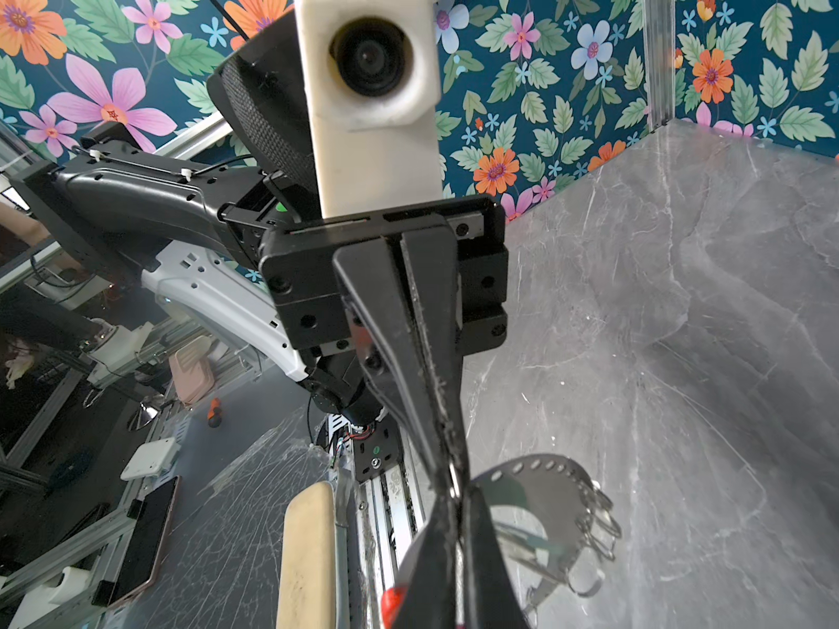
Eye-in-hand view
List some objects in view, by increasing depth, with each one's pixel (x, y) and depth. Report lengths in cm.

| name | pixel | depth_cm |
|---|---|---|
| beige wooden block | [307, 592] | 36.8 |
| white box | [152, 458] | 67.2 |

